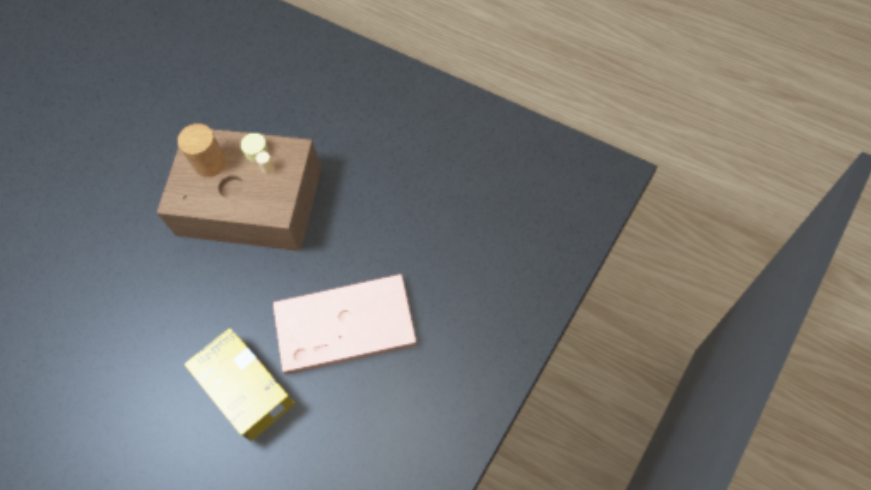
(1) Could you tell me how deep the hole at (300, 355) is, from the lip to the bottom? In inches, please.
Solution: 0.3 inches.
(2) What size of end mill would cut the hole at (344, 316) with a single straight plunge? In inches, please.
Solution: 0.8 inches.
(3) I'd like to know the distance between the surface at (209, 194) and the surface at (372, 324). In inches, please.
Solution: 12.4 inches.
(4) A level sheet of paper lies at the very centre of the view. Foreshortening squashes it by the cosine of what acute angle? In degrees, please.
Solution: 27°.
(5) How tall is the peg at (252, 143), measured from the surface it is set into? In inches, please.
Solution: 0.8 inches.
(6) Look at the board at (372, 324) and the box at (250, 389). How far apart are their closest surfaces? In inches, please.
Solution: 0.6 inches.
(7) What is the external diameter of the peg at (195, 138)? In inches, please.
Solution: 2.0 inches.
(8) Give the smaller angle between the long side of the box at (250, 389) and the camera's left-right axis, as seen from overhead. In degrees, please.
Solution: 48°.
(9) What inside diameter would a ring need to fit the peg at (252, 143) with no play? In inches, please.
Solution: 1.4 inches.
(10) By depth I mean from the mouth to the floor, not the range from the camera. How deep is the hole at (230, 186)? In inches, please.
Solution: 0.5 inches.
